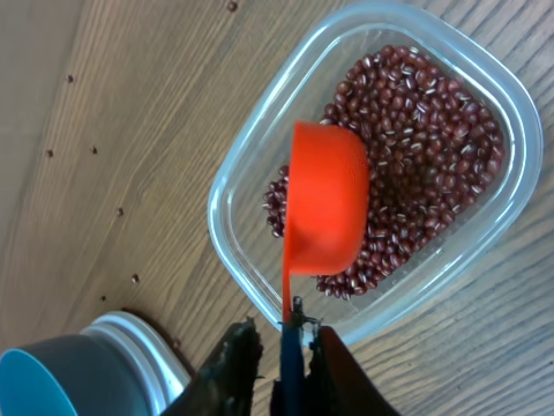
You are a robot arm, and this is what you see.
Among the blue bowl near <65, 376> and the scoop near <329, 169>, the end effector's fingertips are closer to the scoop.
